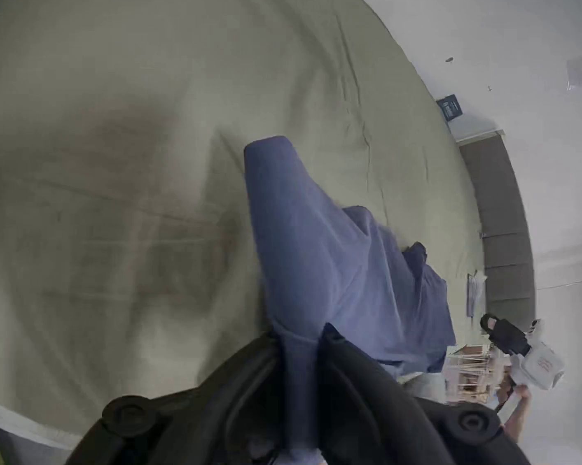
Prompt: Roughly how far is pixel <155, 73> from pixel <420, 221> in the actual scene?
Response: 43.7 centimeters.

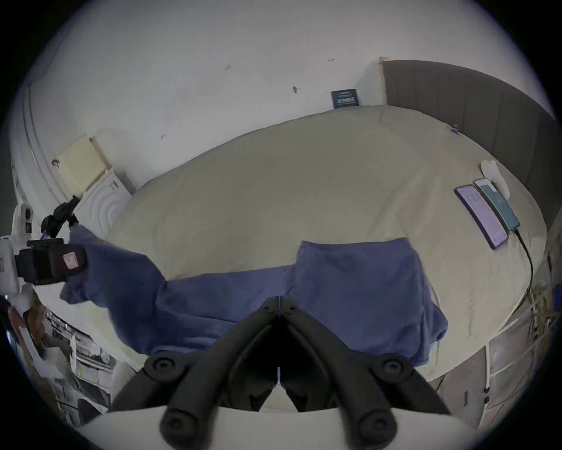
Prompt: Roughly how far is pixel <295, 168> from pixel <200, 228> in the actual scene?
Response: 29.6 centimeters.

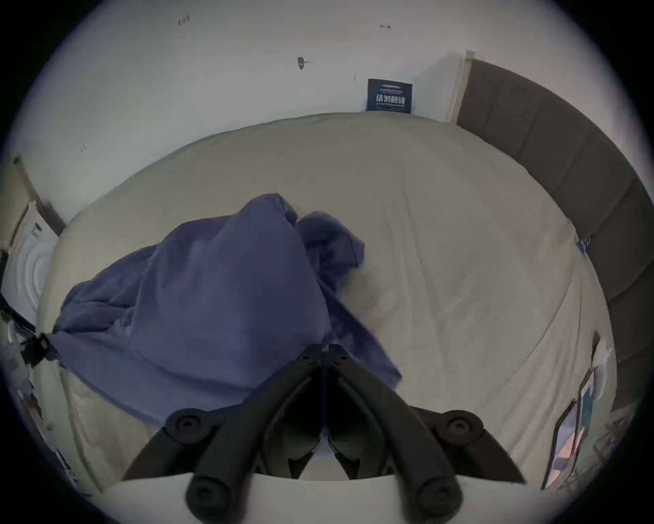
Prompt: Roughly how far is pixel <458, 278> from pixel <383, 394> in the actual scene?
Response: 16.6 centimeters.

